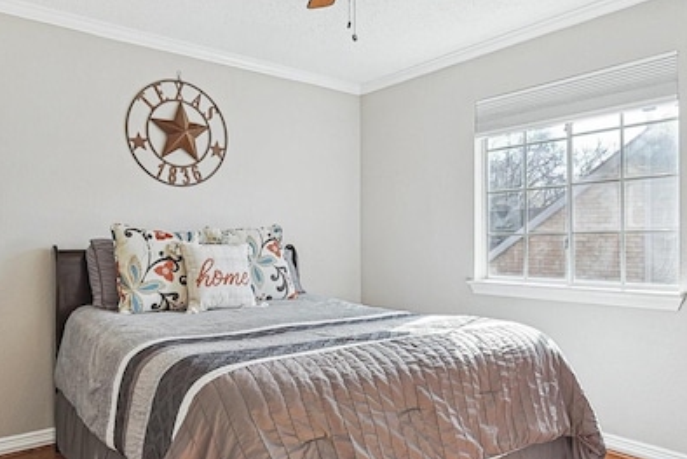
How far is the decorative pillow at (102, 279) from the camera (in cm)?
290.6
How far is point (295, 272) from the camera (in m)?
3.549
